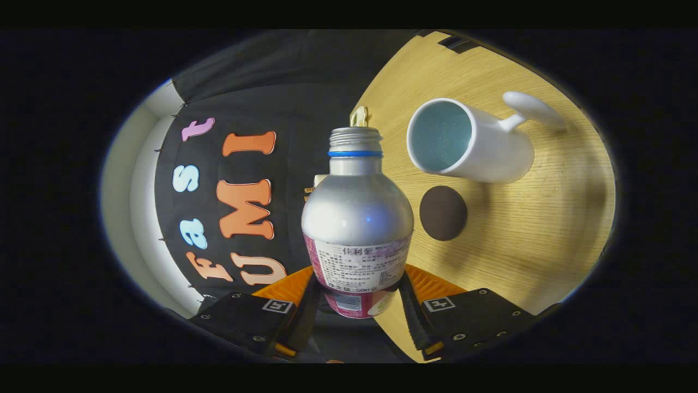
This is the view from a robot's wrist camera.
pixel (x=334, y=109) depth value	65.1 cm.
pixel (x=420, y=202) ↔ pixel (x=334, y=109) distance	63.0 cm.
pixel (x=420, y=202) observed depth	24.5 cm.
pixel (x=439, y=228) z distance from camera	20.2 cm.
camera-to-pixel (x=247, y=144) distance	58.6 cm.
